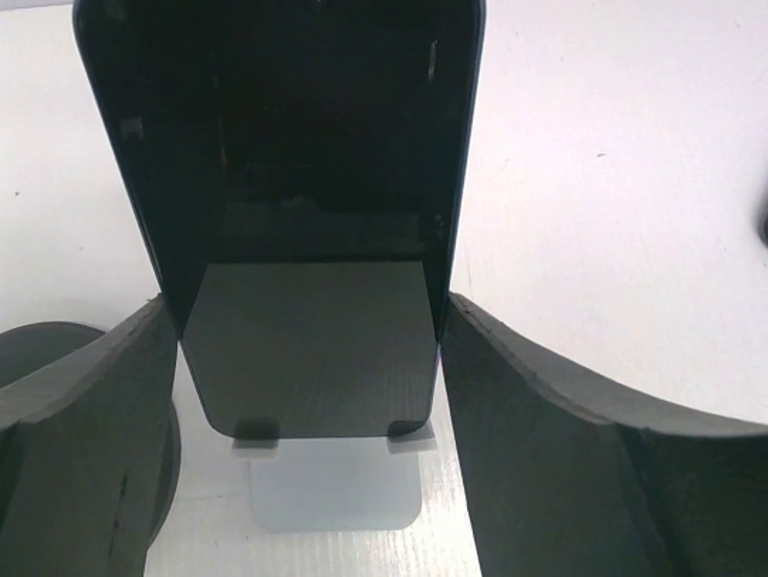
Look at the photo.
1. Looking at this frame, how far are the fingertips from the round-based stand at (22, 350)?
The fingertips are 14.7 centimetres from the round-based stand at (22, 350).
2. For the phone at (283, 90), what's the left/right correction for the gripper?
Should be 0.4 centimetres left.
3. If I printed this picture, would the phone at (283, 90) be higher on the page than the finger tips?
Yes.
